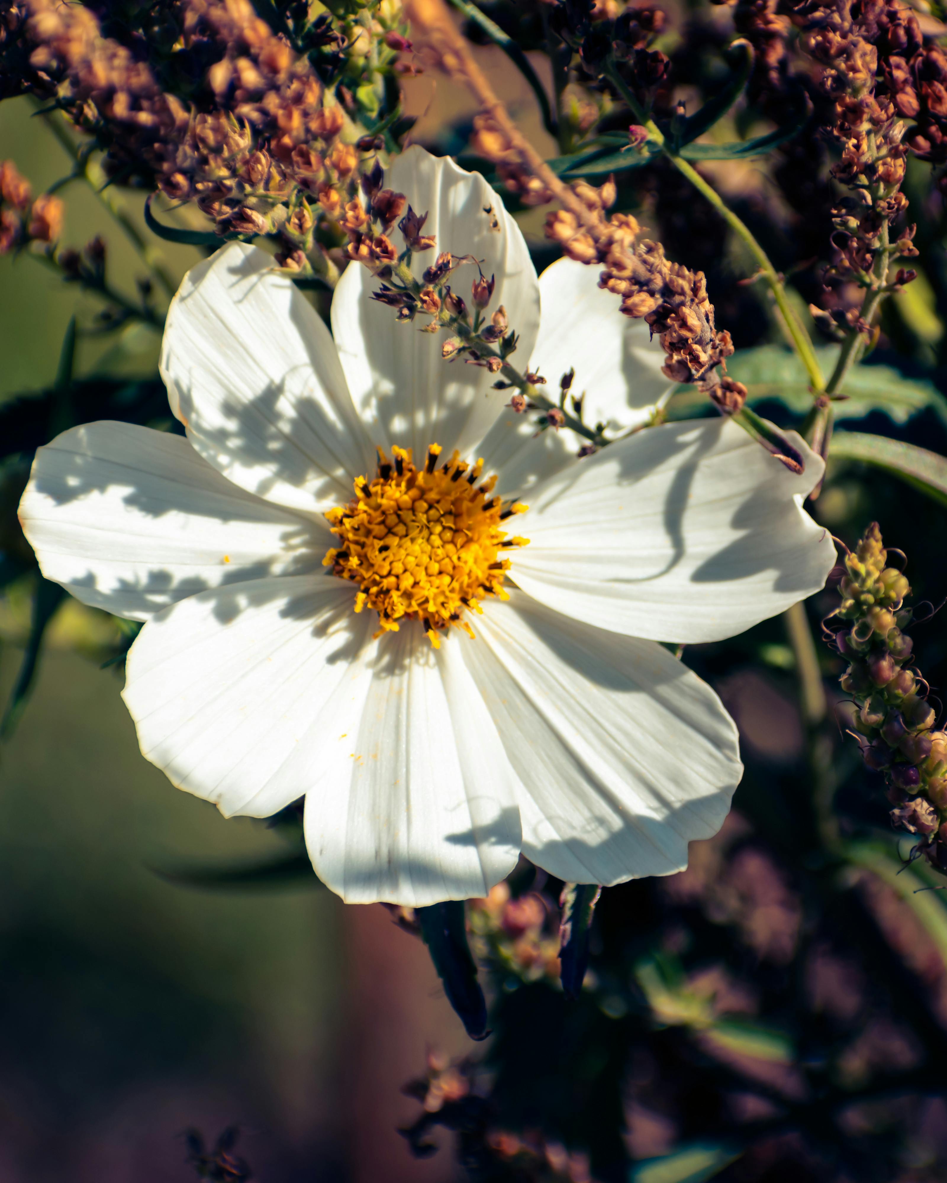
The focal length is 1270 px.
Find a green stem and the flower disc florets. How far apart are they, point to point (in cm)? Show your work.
Green stem: at (738, 229), depth ~ 10.5 cm
Flower disc florets: at (423, 541), depth ~ 12.4 cm
Offset in the image plane ~ 3.7 cm
Depth offset = 12.4 - 10.5 = 1.9 cm
Distance = sqrt(offset in the image plane**2 + depth offset**2) = sqrt(3.7**2 + 1.9**2) = 4.2 cm
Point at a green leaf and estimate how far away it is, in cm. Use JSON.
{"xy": [245, 874], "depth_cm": 14.0}
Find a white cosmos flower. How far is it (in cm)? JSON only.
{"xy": [394, 698], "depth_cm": 12.5}
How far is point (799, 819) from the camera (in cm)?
15.8
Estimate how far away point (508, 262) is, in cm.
10.7
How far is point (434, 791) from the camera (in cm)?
12.0
